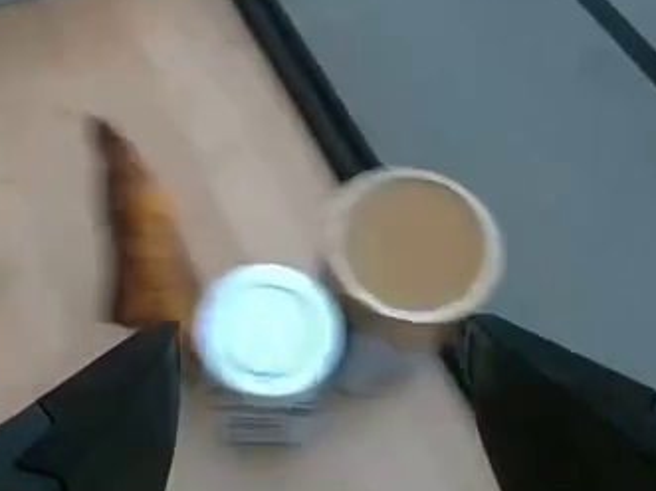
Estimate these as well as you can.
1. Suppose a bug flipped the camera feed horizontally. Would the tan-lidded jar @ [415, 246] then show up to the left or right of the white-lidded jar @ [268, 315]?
left
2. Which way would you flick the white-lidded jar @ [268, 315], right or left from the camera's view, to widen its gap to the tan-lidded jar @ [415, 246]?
left
